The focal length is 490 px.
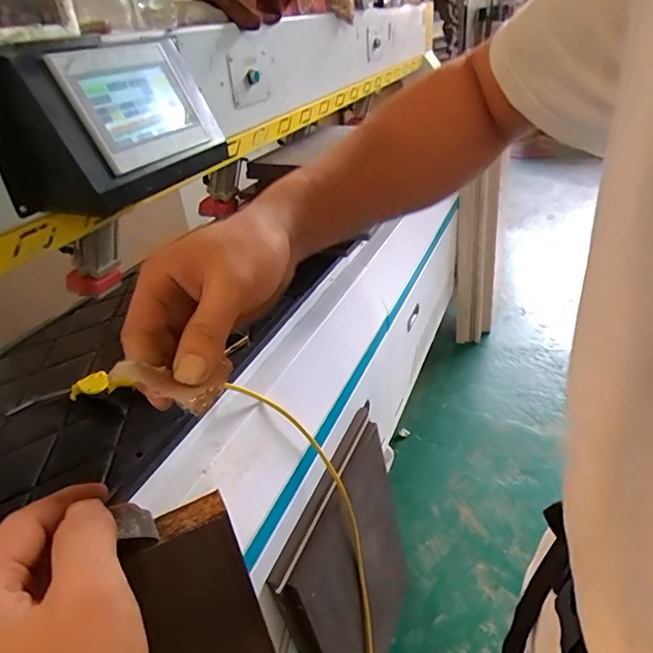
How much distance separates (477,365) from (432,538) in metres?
0.891

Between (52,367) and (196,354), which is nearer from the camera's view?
(196,354)

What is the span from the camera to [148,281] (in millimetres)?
286

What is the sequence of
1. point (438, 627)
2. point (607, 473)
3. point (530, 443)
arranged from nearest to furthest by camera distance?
point (607, 473)
point (438, 627)
point (530, 443)

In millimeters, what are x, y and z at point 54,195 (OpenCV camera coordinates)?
(-429, -207, 779)

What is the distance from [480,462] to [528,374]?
0.523 meters

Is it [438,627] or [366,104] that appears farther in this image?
[366,104]

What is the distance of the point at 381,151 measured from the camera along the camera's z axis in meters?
0.378

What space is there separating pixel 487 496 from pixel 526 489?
0.122 m

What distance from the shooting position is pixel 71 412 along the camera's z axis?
72.7 cm

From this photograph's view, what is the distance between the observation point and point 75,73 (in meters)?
0.600

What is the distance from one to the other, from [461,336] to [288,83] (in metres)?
1.366

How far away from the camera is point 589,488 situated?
26.6 centimetres

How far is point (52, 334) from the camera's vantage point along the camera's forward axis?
2.986 ft

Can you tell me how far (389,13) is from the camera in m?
1.762

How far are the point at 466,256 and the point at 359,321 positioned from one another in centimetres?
113.6

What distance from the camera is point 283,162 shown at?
1.264 m

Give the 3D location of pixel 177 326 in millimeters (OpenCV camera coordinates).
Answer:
(-92, 0, 306)

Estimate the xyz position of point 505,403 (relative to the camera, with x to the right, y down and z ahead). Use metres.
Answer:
(0.691, 0.298, 1.905)

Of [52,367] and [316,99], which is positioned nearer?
[52,367]

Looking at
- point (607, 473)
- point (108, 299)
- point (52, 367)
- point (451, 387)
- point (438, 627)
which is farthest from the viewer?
point (451, 387)

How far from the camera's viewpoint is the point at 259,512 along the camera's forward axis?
73.5cm

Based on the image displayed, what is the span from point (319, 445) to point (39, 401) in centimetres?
46.6
